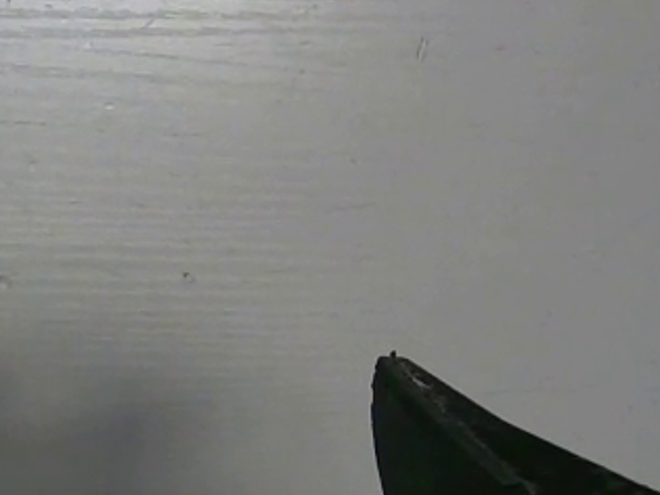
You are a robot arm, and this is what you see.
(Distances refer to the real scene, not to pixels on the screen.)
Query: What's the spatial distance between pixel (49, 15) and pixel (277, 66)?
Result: About 0.067 meters
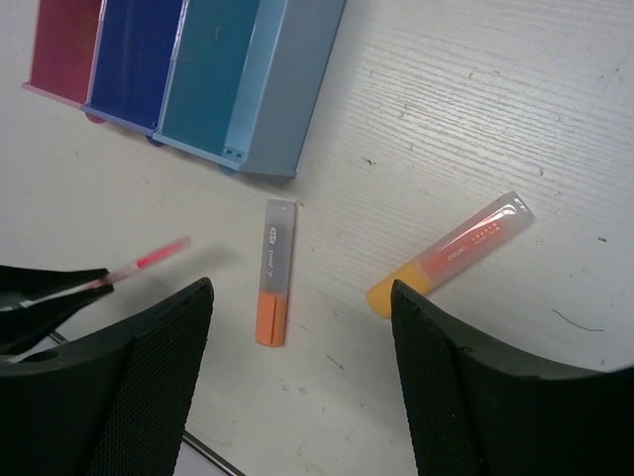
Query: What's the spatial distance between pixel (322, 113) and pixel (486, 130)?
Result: About 0.115 meters
